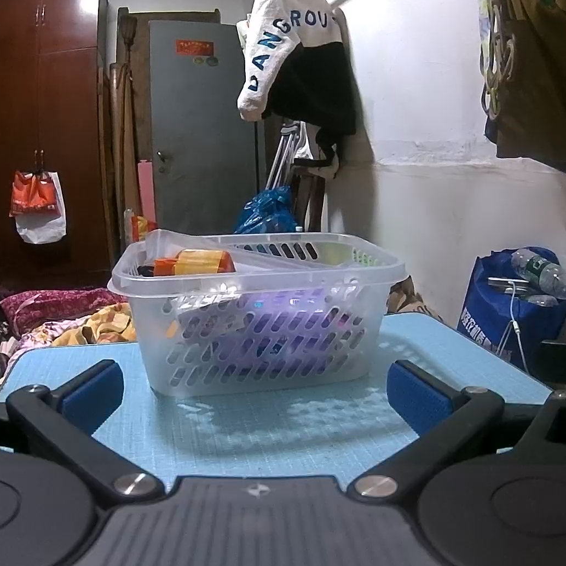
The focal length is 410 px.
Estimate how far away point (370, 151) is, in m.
1.453
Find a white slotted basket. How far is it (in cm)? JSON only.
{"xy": [298, 313], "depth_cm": 38.0}
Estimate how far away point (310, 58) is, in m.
1.413
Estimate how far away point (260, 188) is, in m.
3.037
